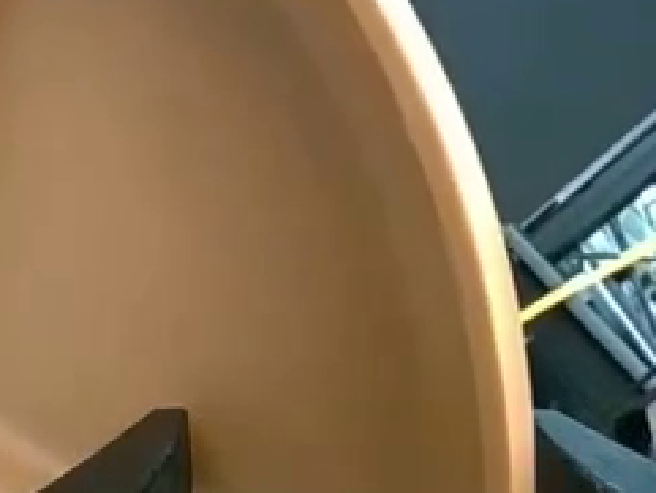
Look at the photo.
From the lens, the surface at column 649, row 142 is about 107 cm away.
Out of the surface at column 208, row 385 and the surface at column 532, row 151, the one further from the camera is the surface at column 532, row 151.
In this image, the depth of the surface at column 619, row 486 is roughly 8 cm.
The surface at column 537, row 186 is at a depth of 354 cm.
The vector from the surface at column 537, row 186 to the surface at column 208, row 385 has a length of 353 cm.
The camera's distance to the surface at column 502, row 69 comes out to 368 cm.
